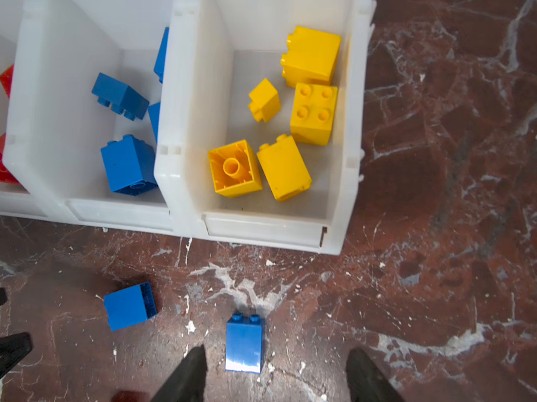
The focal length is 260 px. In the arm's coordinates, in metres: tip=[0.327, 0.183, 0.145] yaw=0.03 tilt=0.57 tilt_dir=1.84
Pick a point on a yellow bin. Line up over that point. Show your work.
Yellow bin: pixel (265, 229)
Spot straight below the gripper: (298, 286)
Gap right in the picture: about -0.022 m
Gap up in the picture: about 0.047 m
Picture right, in the arm's axes = (cos(yaw), sin(yaw)) = (cos(0.03), sin(0.03)) = (1.000, 0.030)
Picture up, in the arm's axes = (-sin(yaw), cos(yaw)) = (-0.030, 1.000)
Move = gap right * picture right + gap up * picture up = -0.022 * (1.000, 0.030) + 0.047 * (-0.030, 1.000) = (-0.023, 0.046) m
Goal = tip + move = (0.327, 0.183) + (-0.023, 0.046) = (0.304, 0.229) m
Length of the move = sqrt((-0.023)^2 + 0.046^2) = 0.051 m
Lined up already (within 0.02 m)? 0.051 >= 0.02, so no
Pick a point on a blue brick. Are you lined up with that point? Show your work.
Blue brick: pixel (129, 306)
Spot straight below the gripper: (298, 286)
Gap right in the picture: about -0.154 m
Gap up in the picture: about -0.019 m
Picture right, in the arm's axes = (cos(yaw), sin(yaw)) = (cos(0.03), sin(0.03)) = (1.000, 0.030)
Picture up, in the arm's axes = (-sin(yaw), cos(yaw)) = (-0.030, 1.000)
Move = gap right * picture right + gap up * picture up = -0.154 * (1.000, 0.030) + (-0.019) * (-0.030, 1.000) = (-0.153, -0.024) m
Goal = tip + move = (0.327, 0.183) + (-0.153, -0.024) = (0.174, 0.159) m
Length of the move = sqrt((-0.153)^2 + (-0.024)^2) = 0.155 m
Lined up (within 0.02 m)? 0.155 >= 0.02, so no
